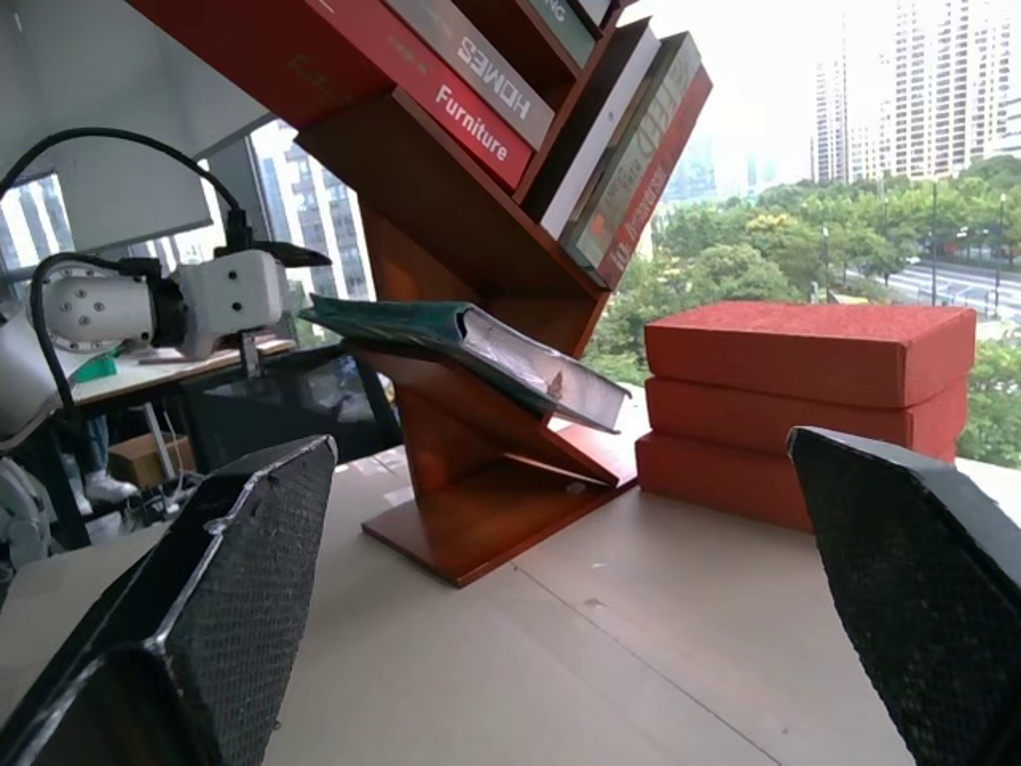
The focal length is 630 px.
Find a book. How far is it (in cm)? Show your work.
Pixel: (547, 382)
Edges: (360, 301), (621, 405)
Span in pixels = sqrt((621 - 360)^2 + (405 - 301)^2) = 281 px
Real span: about 19.6 cm
Distance from the camera = focal length * real span / span in pixels = 630 * 19.6 / 281 = 43.9 cm
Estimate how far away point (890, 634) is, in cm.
7.5
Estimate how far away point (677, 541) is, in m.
0.487
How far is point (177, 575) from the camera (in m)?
0.061
